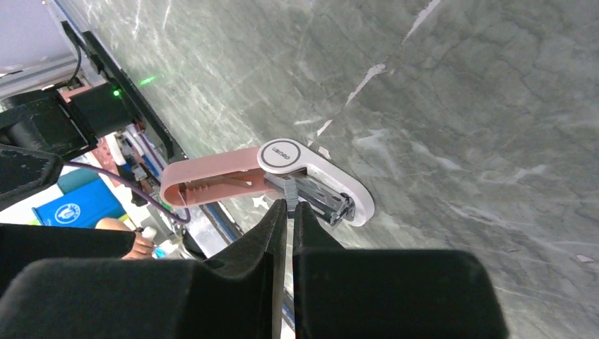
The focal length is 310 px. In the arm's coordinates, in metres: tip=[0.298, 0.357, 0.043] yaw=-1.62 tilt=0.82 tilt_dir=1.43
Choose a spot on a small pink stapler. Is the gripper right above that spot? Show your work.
Small pink stapler: pixel (281, 167)
Spot straight below the gripper: (318, 188)
Gap right in the image ≈ -0.019 m
Gap up in the image ≈ 0.006 m
Image right, in the arm's axes = (cos(yaw), sin(yaw)) = (cos(-1.62), sin(-1.62)) = (-0.049, -0.999)
Image up, in the arm's axes = (-sin(yaw), cos(yaw)) = (0.999, -0.049)
Move = gap right · image right + gap up · image up = -0.019 · (-0.049, -0.999) + 0.006 · (0.999, -0.049) = (0.007, 0.019) m
New position = tip + move = (0.298, 0.357) + (0.007, 0.019) = (0.305, 0.376) m
Distance to move = √(0.007² + 0.019²) = 0.02025 m
Lined up (within 0.02 m)? 0.02025 ≥ 0.02, so no
